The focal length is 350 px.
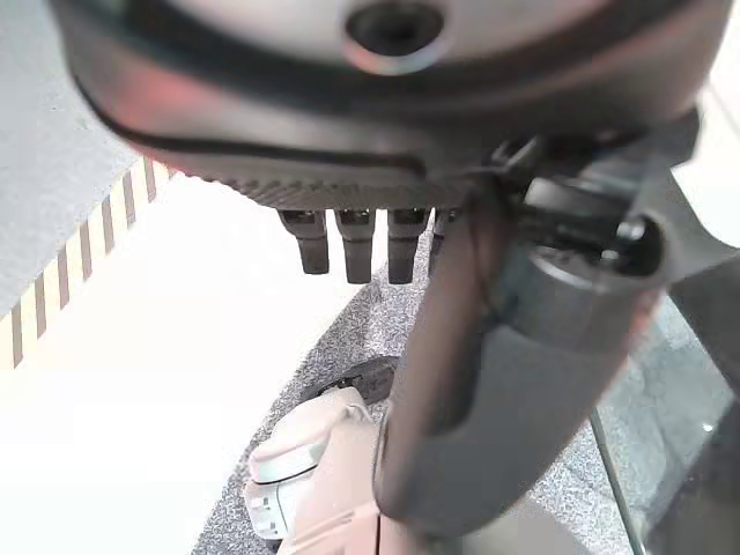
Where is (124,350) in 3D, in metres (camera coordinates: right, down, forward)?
(-0.456, 0.100, 0.611)

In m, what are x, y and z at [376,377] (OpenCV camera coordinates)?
(-0.015, 0.140, 0.582)

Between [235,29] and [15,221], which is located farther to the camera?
[15,221]

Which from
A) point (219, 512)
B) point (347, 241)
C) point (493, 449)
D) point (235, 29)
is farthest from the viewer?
point (219, 512)

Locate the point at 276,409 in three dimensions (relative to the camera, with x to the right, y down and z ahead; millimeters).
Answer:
(-185, 199, 598)

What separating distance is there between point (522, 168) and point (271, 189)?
0.154ft

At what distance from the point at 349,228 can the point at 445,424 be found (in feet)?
0.312

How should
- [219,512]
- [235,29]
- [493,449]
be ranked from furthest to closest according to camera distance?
[219,512], [493,449], [235,29]

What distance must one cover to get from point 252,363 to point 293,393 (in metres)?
0.088

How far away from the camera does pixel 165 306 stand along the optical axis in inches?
24.63

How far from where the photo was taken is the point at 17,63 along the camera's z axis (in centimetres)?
68.9

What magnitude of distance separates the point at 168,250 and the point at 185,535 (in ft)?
1.574

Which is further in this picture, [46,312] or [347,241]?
[46,312]

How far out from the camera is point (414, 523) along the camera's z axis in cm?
8.5

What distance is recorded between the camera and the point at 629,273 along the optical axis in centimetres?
4.8

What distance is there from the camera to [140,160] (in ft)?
2.202

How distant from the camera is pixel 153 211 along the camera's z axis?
0.656m

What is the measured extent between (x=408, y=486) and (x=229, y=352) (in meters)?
0.608

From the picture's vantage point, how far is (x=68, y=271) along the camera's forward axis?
2.080 feet

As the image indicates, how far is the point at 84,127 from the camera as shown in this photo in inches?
26.61

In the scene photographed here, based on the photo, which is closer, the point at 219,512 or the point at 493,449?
the point at 493,449

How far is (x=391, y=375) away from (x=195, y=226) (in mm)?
454

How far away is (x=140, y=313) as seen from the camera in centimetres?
62.3
